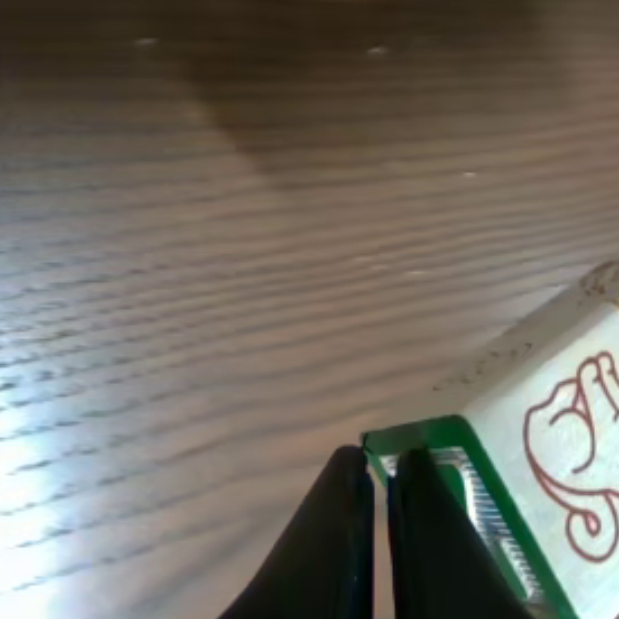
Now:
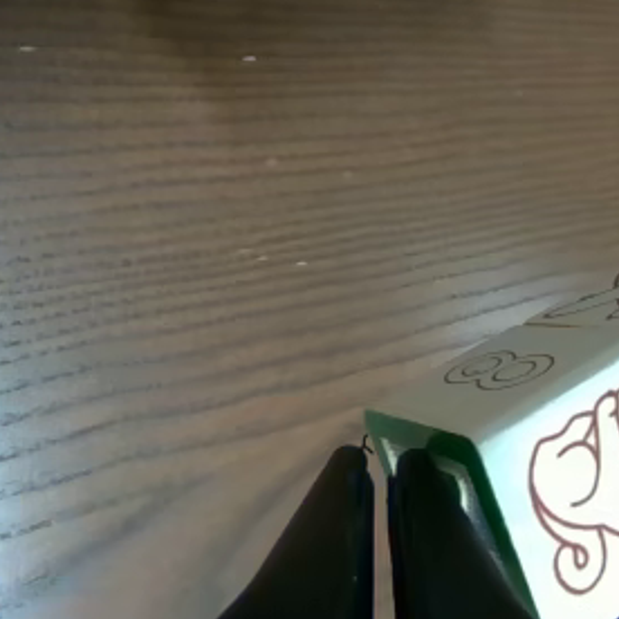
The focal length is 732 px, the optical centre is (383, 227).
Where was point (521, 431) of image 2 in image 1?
moved
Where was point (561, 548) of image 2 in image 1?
moved
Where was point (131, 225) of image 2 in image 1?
[247, 233]
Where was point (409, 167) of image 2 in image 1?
[531, 167]
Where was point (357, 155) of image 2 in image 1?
[480, 155]
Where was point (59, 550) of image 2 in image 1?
[162, 573]
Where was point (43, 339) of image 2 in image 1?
[154, 356]
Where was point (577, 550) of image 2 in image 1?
moved
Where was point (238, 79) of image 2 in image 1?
[364, 73]
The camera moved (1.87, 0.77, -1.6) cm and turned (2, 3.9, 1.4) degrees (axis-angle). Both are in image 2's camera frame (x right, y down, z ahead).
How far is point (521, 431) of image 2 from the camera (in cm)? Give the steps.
Same point in image 1: it moved, so can't triangulate
Estimated depth ~ 8.1 cm
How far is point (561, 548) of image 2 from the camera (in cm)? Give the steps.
Same point in image 1: it moved, so can't triangulate
Estimated depth ~ 8.2 cm
